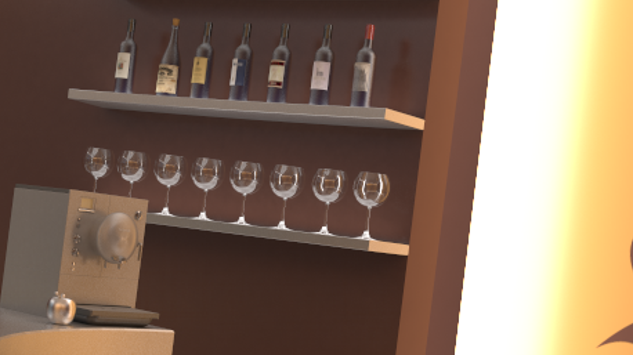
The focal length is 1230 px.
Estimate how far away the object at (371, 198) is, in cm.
404.4
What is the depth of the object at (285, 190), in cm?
423.7
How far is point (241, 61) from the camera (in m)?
4.338
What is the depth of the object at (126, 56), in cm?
459.4
